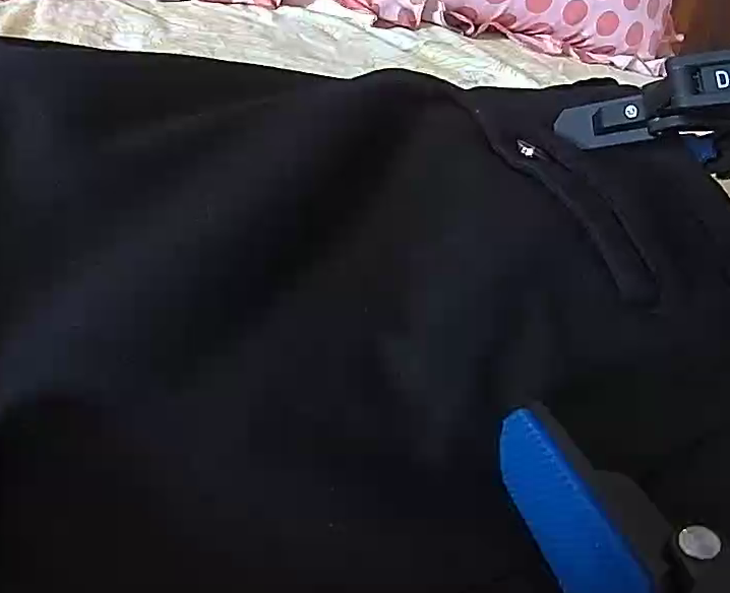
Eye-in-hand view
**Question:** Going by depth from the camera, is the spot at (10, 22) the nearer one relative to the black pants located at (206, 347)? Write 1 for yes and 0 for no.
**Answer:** 0

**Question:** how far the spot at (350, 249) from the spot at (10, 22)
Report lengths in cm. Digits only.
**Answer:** 29.7

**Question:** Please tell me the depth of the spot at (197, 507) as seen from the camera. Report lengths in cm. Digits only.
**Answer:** 10.5

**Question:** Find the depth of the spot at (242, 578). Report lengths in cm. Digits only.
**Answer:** 9.8

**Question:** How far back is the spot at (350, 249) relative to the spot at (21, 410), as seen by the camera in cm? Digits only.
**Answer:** 4.9

